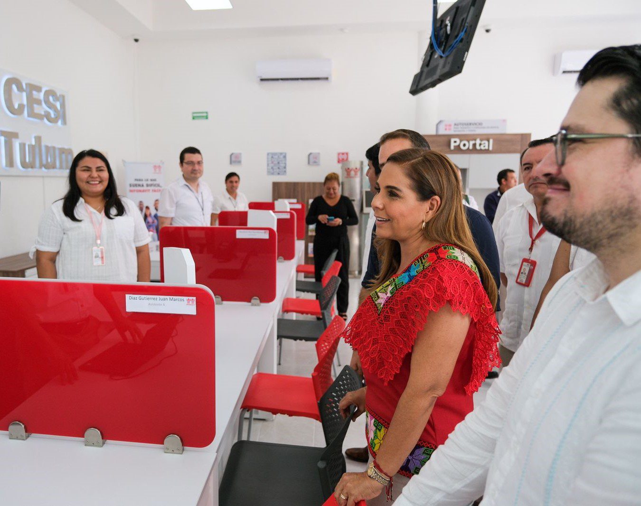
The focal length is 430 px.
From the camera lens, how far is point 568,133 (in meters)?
0.57

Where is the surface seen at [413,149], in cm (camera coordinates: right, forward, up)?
(27, 124, 30)

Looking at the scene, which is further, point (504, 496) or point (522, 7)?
point (522, 7)

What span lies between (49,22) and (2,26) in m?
0.81

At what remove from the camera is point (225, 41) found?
268 inches

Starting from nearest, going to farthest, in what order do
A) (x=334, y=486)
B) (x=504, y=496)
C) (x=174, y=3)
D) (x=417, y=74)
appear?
(x=504, y=496) < (x=334, y=486) < (x=417, y=74) < (x=174, y=3)

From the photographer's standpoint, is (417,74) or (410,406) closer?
(410,406)

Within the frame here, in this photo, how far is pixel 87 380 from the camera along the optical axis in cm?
115

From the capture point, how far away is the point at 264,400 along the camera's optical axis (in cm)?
190

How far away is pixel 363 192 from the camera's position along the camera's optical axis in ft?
21.7

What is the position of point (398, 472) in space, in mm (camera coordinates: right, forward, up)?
(208, 1132, -585)

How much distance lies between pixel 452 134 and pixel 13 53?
212 inches

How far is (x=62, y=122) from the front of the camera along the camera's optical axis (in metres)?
4.89

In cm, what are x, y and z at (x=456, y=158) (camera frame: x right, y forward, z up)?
(199, 624, 138)

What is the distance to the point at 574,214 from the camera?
56 centimetres

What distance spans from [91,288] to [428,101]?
6.31 metres

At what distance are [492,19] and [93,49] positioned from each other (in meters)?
5.51

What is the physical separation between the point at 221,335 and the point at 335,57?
19.4 feet

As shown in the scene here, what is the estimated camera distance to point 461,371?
111 centimetres

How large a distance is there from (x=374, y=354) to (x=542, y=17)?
6715 millimetres

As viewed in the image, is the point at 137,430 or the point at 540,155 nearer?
the point at 137,430

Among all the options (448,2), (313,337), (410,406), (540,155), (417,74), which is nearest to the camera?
(410,406)

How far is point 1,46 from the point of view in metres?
4.02
